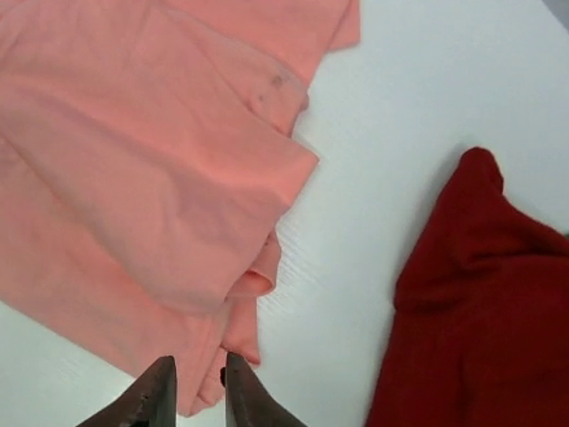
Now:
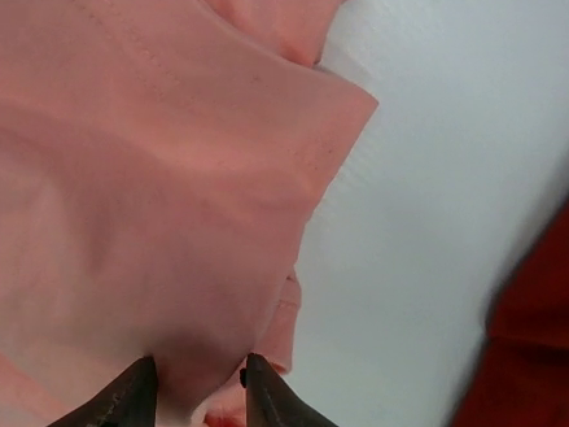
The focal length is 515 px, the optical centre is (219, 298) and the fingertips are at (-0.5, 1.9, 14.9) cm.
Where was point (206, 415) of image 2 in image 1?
[222, 340]
